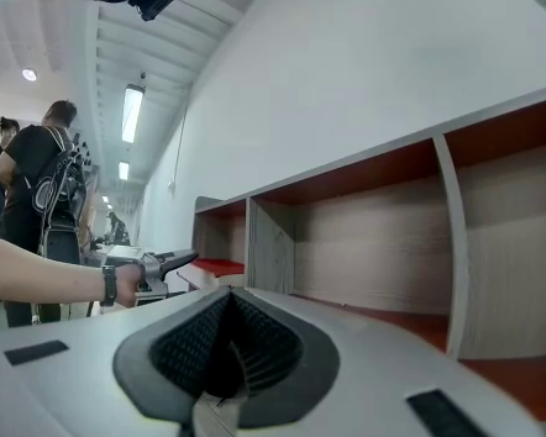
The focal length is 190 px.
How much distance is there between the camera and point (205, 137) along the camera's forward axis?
3.459ft

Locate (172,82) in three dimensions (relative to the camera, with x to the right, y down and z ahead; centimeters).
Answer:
(-110.0, -159.5, 161.0)

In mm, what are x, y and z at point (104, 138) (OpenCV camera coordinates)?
(-3268, -1569, 2513)

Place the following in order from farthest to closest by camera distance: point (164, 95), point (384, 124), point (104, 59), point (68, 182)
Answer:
1. point (164, 95)
2. point (104, 59)
3. point (68, 182)
4. point (384, 124)

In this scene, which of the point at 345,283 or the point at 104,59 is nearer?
the point at 345,283

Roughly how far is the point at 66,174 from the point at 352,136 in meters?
1.329

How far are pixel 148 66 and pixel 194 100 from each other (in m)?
0.761

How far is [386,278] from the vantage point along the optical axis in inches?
11.99

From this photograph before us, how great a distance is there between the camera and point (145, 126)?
236.4 centimetres

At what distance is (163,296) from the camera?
0.255m

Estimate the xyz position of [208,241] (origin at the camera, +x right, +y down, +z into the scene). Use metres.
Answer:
(-0.224, 0.083, 0.622)

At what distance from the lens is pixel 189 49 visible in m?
1.249

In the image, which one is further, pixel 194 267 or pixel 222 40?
pixel 222 40

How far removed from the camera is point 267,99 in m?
0.614

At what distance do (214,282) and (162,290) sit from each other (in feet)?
0.343

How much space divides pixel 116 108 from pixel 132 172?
6.142 feet

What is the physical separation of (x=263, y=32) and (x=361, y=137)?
0.834 meters

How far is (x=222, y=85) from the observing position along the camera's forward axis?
0.963 m

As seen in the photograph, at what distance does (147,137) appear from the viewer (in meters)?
2.698

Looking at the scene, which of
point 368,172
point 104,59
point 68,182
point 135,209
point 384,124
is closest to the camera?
point 368,172

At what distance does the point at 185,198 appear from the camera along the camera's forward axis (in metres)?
1.193

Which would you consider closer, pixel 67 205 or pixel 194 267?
pixel 194 267

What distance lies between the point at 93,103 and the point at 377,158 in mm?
3154
